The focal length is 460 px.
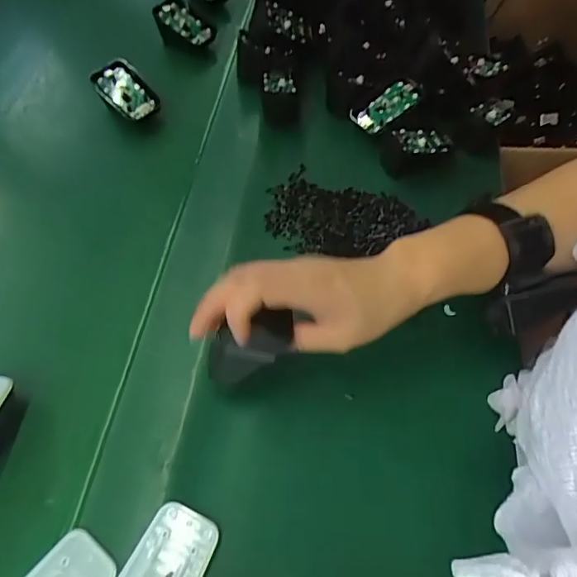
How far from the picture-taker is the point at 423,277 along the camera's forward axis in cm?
30.7

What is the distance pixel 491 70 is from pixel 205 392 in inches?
16.66

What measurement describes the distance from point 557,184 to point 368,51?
22.5 cm

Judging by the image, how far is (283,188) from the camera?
0.43 meters

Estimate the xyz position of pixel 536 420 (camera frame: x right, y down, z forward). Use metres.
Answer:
(0.119, 0.063, 0.223)

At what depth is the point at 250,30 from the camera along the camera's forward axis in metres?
0.48

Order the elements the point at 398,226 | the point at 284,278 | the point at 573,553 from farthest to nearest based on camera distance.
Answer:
1. the point at 398,226
2. the point at 284,278
3. the point at 573,553

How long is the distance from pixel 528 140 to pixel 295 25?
500 mm

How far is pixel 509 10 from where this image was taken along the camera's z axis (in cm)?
74.2

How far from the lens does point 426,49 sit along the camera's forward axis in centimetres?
43.6

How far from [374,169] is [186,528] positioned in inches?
13.23

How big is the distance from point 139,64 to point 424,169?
1.65 meters

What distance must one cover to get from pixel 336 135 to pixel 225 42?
22.2 cm

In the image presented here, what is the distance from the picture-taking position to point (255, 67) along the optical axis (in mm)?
477

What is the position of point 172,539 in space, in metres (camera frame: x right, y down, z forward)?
(-0.072, 0.154, 0.285)

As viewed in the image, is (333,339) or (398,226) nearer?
(333,339)

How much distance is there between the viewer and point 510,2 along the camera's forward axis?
73.2 centimetres

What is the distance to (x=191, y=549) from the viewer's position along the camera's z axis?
0.28 meters

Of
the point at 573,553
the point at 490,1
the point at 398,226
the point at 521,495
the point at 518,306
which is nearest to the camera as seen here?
the point at 573,553

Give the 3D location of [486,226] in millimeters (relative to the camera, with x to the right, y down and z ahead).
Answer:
(138, -43, 322)

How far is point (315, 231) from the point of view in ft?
1.34

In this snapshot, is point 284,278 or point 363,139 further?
point 363,139

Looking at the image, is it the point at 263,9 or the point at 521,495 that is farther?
the point at 263,9
